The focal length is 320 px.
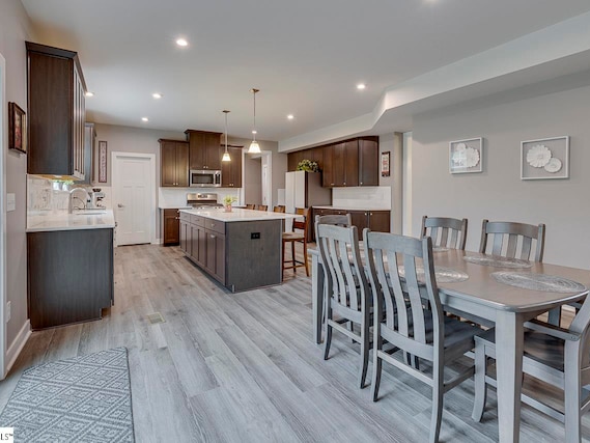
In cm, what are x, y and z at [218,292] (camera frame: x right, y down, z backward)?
(-93, 85, -391)

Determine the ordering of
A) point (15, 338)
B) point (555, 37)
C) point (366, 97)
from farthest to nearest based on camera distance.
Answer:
point (366, 97), point (555, 37), point (15, 338)

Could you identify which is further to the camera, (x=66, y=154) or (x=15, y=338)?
(x=66, y=154)

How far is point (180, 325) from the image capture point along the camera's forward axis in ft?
9.62

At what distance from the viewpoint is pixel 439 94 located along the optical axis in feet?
12.6

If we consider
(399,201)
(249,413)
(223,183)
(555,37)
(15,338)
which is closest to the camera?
(249,413)

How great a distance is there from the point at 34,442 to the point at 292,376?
1.34 metres

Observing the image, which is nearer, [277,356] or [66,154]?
[277,356]

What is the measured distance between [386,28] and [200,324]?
318 centimetres

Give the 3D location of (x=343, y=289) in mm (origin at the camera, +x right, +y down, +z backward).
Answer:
(323, 453, -2134)

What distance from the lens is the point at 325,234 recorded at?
6.99 feet

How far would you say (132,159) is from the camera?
23.3 feet

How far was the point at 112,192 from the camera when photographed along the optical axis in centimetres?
687

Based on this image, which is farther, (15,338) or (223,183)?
(223,183)

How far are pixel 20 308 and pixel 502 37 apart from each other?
4759mm

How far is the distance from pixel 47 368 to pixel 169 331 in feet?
2.79

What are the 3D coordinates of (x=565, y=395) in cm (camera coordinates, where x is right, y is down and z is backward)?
(113, 73, -134)

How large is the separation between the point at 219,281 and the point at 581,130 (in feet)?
14.1

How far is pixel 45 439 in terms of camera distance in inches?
60.8

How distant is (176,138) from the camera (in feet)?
24.9

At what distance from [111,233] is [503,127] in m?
4.40

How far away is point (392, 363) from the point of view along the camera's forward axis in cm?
174

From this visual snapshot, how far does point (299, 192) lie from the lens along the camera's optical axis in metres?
7.76
